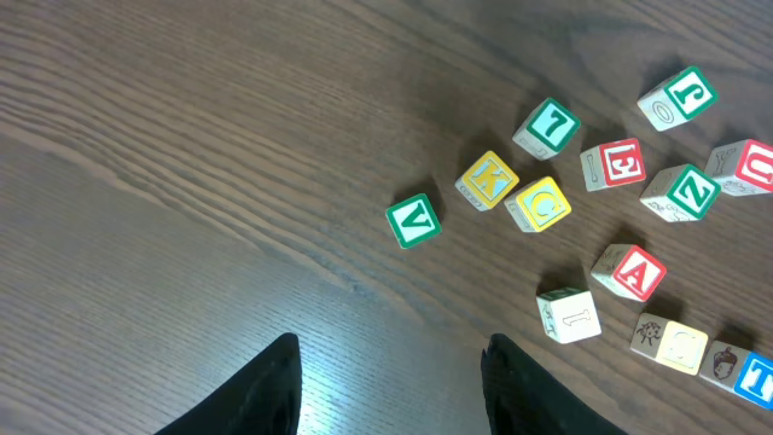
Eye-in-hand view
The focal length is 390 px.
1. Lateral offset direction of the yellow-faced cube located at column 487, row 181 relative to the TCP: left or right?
From what I can see, right.
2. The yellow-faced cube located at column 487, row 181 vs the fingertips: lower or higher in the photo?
The yellow-faced cube located at column 487, row 181 is higher in the photo.
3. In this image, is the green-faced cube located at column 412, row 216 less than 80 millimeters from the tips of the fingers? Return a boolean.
False
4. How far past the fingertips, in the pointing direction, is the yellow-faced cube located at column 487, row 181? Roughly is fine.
18 centimeters forward.
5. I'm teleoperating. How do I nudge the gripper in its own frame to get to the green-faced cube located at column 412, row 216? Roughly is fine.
Move the gripper 2 centimeters right, 5 centimeters down and 17 centimeters forward.
